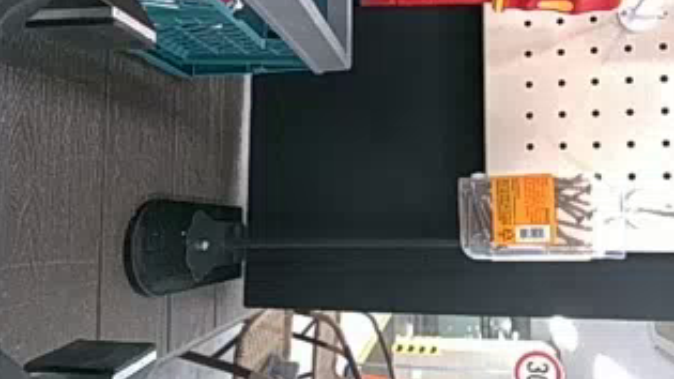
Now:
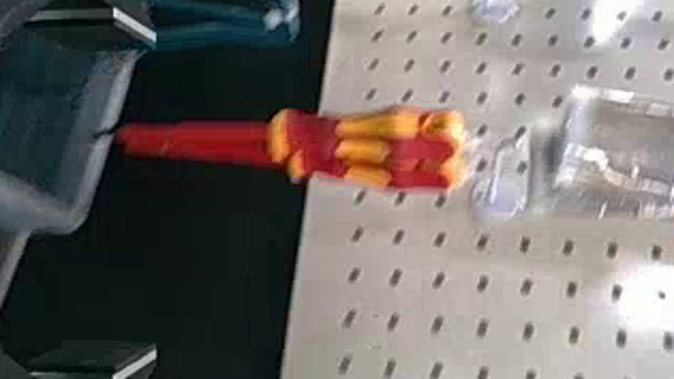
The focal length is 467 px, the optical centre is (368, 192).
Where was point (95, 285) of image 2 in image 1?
[319, 116]
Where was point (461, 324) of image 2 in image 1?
[613, 110]
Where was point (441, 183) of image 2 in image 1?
[615, 3]
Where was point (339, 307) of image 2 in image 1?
[520, 106]
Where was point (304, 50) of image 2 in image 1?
out of view
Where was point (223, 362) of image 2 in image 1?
[430, 158]
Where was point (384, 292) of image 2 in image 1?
[553, 92]
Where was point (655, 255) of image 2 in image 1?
out of view
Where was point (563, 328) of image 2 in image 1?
out of view
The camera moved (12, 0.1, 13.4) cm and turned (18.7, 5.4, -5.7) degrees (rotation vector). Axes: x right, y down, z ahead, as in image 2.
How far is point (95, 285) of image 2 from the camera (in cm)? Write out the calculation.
In image 1: (319, 116)
Lens distortion: small
Without the rotation = (319, 116) rotated by (-18.7, -5.4, 5.7) degrees = (274, 263)
Disparity in x = 274 - 95 = 179 px
Pixels from centre = 274 - 368 = -94 px
Depth = (focal length * move right - pixels from centre * move ahead) / disparity = (467 * 12 - (-94) * 13.4) / 179 = (5604 - (-1259.6)) / 179 = 6863.6 / 179 = 38.3 cm
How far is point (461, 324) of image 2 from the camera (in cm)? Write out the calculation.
In image 1: (613, 110)
Lens distortion: small
Without the rotation = (613, 110) rotated by (-18.7, -5.4, 5.7) degrees = (559, 286)
Disparity in x = 559 - 461 = 98 px
Pixels from centre = 559 - 368 = 191 px
Depth = (focal length * move right - pixels from centre * move ahead) / disparity = (467 * 12 - 191 * 13.4) / 98 = (5604 - 2559.4) / 98 = 3044.6 / 98 = 31.1 cm
